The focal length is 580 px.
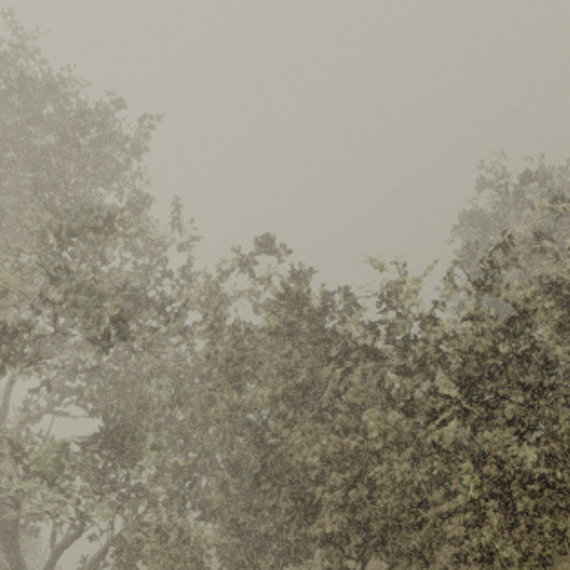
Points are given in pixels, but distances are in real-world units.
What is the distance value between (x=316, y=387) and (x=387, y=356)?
142cm

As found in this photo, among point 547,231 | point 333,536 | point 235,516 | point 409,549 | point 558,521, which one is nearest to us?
point 558,521

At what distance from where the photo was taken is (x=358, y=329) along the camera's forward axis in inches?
351

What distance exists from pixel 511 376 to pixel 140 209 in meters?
7.80

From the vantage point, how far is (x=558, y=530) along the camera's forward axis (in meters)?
6.74

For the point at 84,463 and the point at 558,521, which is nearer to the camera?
the point at 558,521

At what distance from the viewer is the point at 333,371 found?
29.2 ft

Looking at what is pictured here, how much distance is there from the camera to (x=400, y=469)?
25.3 feet

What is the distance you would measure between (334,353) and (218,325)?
172 cm

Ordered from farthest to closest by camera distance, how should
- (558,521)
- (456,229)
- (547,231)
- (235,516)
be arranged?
(456,229) > (547,231) > (235,516) > (558,521)

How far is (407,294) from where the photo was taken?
7.49 meters

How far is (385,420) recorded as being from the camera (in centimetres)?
829

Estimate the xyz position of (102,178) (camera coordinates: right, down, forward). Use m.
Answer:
(-3.44, -2.00, 10.59)

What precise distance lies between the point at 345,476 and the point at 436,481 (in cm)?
130

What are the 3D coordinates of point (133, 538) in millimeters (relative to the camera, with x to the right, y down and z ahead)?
(-2581, 4223, 10072)

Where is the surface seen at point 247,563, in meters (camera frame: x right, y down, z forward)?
(-0.67, 4.73, 10.39)

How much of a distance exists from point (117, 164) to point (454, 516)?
899 centimetres

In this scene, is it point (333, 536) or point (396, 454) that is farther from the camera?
point (333, 536)

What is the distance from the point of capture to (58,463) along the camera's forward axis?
281 inches

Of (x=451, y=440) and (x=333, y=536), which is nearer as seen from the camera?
(x=451, y=440)

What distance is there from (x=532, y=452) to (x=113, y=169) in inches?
327

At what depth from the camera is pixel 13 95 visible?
9737 mm

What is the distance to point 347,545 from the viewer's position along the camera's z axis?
890 cm
